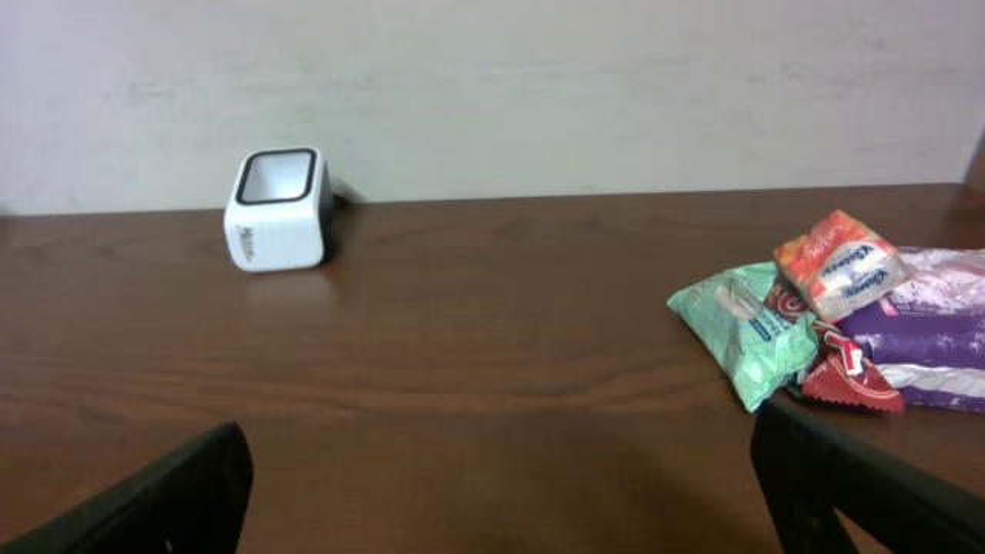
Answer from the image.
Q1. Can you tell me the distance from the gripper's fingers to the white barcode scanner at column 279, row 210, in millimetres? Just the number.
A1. 427

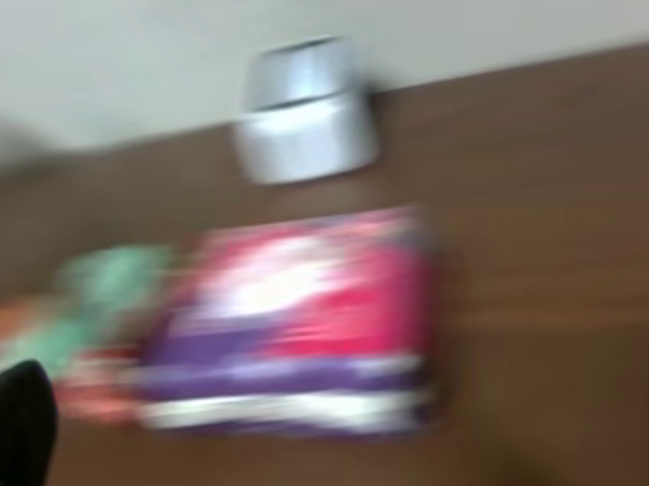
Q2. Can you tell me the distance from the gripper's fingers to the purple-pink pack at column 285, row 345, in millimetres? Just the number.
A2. 185

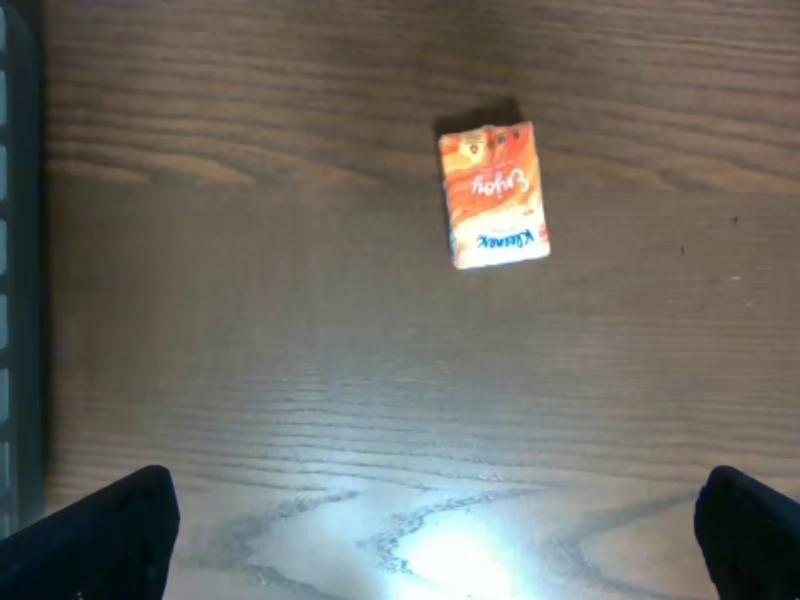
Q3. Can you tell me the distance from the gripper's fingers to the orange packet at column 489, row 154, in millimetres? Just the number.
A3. 232

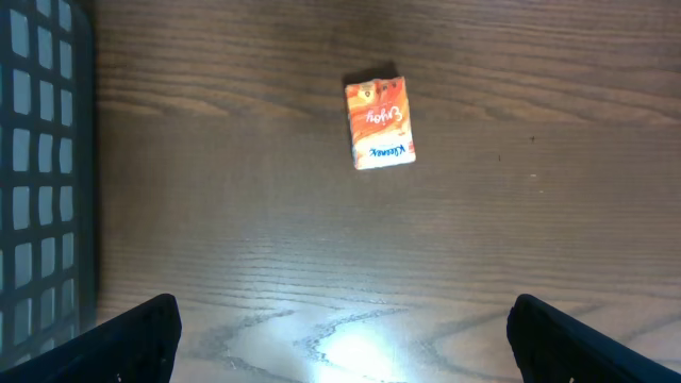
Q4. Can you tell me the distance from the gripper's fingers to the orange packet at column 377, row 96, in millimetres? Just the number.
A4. 232

